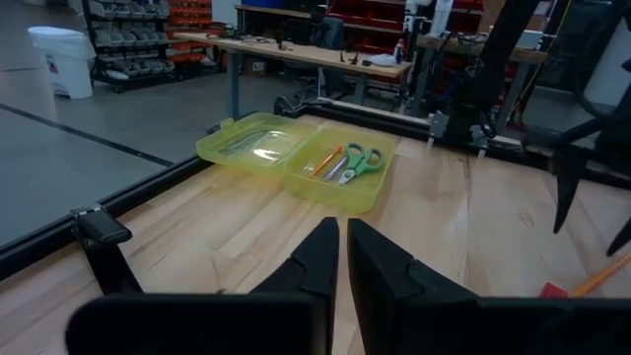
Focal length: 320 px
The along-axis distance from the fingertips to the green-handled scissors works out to 41.1 centimeters.
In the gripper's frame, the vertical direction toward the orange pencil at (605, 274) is down.
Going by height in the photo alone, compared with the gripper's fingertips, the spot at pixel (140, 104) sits higher.
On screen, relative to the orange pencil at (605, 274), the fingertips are higher.
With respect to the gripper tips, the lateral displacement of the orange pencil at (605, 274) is 33.1 centimeters right.
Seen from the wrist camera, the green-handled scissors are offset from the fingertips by 5.9 centimeters right.
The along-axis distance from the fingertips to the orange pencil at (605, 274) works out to 21.9 centimeters.
